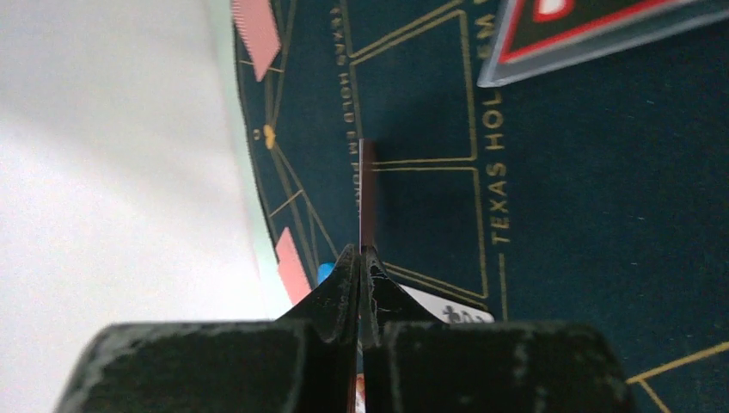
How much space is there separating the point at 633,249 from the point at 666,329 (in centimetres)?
2.5

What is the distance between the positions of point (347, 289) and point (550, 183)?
83 millimetres

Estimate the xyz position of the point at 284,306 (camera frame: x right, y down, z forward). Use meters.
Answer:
(-0.104, 0.125, 0.465)

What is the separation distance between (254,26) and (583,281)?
337 millimetres

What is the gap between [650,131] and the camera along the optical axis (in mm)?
102

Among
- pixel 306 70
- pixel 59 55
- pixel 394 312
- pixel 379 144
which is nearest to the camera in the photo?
pixel 394 312

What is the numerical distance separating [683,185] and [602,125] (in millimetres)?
27

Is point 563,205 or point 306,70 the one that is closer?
point 563,205

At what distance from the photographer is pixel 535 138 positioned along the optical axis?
0.430 ft

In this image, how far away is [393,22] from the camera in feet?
0.595

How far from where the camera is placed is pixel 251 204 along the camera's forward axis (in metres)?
0.503

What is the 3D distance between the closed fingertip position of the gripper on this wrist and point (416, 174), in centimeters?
6.0

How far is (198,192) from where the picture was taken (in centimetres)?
49.8

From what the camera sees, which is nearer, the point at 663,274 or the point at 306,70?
the point at 663,274

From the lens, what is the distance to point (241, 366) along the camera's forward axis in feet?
0.103

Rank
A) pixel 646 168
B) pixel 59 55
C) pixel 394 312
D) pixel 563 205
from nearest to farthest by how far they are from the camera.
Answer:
pixel 394 312 → pixel 646 168 → pixel 563 205 → pixel 59 55

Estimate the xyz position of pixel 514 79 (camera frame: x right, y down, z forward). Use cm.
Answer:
(5.1, -4.5, 12.8)

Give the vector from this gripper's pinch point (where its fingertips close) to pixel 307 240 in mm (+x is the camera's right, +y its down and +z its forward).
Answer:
(-52, 13, 190)

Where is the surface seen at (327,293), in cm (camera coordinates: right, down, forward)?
(-1.0, 2.2, 9.2)

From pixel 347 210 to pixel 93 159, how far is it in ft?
1.187

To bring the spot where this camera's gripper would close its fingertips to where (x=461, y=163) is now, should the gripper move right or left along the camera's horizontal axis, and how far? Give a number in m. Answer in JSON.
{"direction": "right", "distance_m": 0.044}

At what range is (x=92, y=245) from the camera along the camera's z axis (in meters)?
0.437

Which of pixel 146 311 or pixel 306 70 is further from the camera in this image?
pixel 146 311

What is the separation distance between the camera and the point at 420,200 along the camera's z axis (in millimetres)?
192

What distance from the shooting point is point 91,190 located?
43.5 centimetres

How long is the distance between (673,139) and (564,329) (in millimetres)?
95

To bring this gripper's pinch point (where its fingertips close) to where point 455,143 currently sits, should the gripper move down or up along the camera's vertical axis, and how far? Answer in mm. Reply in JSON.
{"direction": "up", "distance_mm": 46}
